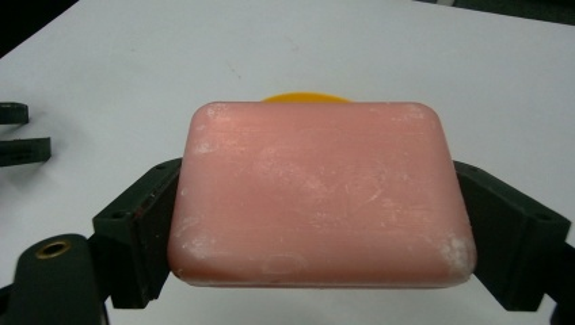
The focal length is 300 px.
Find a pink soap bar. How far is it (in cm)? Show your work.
Position in the image: (320, 206)
Edge pixels: (178, 195), (461, 195)
Apparent span = 461 - 178 = 283 px
Actual span: about 7.0 cm
Distance = focal length * actual span / apparent span = 300 * 7.0 / 283 = 7.4 cm
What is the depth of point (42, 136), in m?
0.316
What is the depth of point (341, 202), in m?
0.071
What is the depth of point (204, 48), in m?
0.353
